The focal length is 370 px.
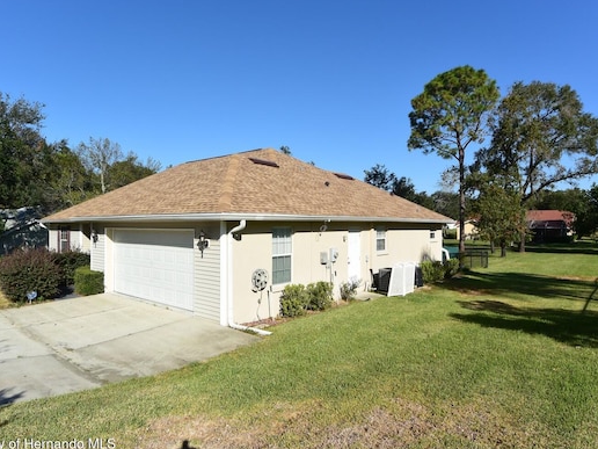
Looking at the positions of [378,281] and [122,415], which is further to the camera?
[378,281]

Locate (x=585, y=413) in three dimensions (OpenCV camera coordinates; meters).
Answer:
(3.26, 2.16, 4.50)

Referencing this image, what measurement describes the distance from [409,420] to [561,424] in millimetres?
1610

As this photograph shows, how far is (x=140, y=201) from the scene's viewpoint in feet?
39.1

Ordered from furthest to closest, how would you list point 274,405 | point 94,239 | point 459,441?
point 94,239, point 274,405, point 459,441

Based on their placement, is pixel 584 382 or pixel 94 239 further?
pixel 94 239

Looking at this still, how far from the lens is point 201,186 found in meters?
11.0

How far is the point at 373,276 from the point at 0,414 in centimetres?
1183

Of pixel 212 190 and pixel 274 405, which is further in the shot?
pixel 212 190

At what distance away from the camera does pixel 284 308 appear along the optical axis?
32.3 ft

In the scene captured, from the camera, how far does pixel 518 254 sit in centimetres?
3465

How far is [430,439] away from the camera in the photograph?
3906 millimetres

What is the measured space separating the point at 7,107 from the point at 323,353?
3830cm

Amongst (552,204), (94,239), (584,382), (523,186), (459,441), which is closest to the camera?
(459,441)

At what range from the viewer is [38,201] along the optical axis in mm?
33385

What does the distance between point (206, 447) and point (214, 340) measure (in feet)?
12.9

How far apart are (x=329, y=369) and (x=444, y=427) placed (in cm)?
201

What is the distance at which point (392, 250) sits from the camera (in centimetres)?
1601

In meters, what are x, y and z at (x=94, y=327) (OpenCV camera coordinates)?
(-4.67, 2.36, 8.25)

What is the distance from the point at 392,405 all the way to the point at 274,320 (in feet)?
17.0

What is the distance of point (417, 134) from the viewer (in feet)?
102

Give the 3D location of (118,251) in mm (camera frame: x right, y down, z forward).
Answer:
(-6014, 891, 12054)

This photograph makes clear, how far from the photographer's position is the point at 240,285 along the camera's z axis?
29.1 ft
